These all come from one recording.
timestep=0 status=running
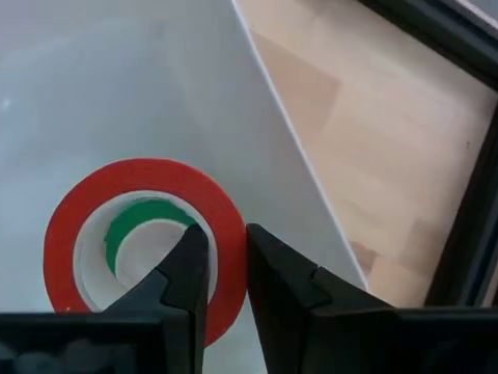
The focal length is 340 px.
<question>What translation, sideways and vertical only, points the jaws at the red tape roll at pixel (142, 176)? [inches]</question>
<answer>left: 1.1 in, then up: 0.9 in</answer>
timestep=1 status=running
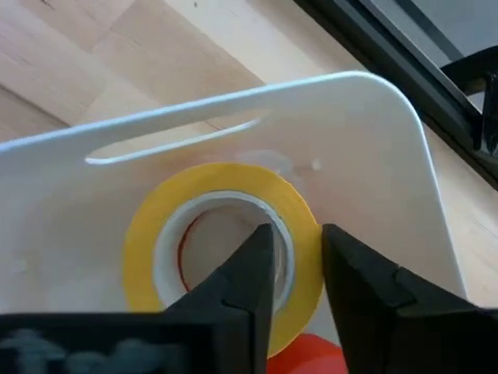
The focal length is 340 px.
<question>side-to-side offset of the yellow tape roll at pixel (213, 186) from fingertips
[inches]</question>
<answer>left: 1.2 in</answer>
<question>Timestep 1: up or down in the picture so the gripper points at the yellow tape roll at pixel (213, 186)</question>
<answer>up</answer>
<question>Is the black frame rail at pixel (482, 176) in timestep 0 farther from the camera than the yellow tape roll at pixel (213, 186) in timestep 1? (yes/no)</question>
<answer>yes</answer>
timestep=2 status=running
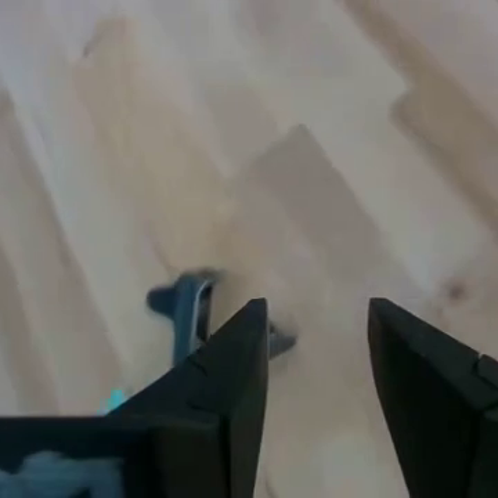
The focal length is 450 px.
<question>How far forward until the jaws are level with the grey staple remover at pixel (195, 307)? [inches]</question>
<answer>2.7 in</answer>
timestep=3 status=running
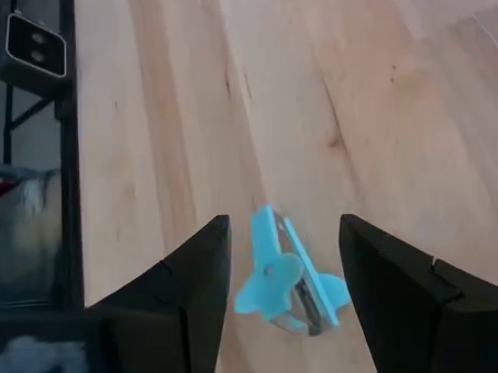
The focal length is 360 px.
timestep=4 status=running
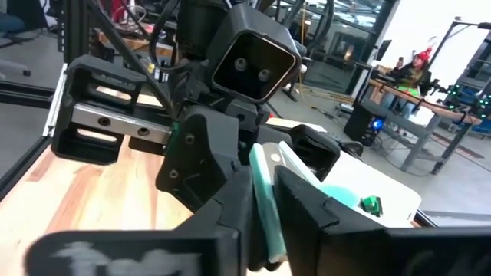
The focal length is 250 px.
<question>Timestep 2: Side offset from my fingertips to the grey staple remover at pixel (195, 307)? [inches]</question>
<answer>left: 1.9 in</answer>
